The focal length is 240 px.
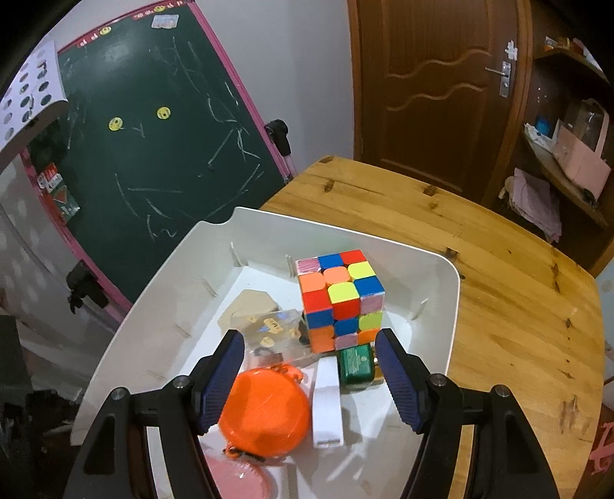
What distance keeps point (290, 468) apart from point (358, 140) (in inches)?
60.54

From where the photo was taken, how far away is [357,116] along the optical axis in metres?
1.163

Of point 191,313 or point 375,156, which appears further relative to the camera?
point 375,156

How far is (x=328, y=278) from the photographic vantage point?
16.7 cm

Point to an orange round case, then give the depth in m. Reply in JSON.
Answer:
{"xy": [265, 411], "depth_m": 0.152}

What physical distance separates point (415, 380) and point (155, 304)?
0.221m

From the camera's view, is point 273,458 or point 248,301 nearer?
point 273,458

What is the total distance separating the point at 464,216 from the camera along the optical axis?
12.50 inches

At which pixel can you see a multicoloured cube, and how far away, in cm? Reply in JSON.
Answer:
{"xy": [338, 299], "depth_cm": 15.0}

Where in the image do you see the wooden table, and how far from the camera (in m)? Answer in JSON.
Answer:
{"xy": [499, 268], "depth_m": 0.253}

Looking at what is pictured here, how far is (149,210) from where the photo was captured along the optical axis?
14.69 inches

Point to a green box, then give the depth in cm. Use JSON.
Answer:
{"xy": [356, 364], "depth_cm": 17.3}

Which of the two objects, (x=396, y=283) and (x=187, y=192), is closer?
(x=396, y=283)

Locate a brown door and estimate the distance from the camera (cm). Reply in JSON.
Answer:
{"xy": [422, 96], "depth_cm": 85.1}

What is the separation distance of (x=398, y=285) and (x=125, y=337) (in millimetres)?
260

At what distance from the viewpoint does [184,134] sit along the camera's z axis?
14.93 inches

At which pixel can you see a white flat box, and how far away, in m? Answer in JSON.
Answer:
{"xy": [326, 402], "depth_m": 0.148}

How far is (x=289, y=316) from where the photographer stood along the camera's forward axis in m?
0.216

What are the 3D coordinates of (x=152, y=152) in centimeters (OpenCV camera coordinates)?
(-31.0, -23.2, 34.4)

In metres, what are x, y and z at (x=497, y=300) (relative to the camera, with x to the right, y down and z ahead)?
(0.233, 0.036, 0.227)

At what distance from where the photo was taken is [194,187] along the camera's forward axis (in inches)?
16.96

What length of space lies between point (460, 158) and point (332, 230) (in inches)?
48.42

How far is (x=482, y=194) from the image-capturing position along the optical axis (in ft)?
3.312
